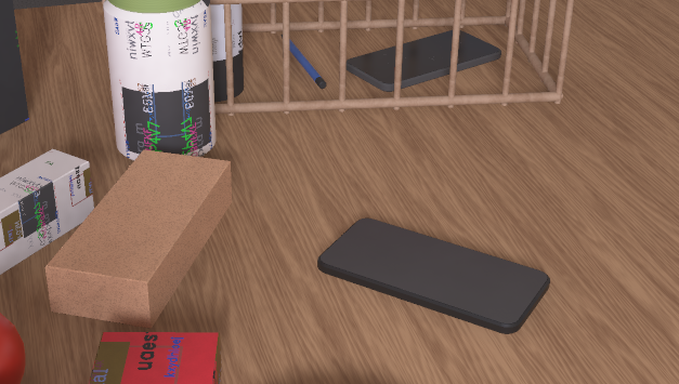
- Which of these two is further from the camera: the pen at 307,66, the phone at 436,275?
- Out of the pen at 307,66 and the phone at 436,275, the one further from the camera is the pen.
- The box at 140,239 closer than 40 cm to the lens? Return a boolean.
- false
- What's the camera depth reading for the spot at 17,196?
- The spot at 17,196 lies at roughly 75.7 cm from the camera.
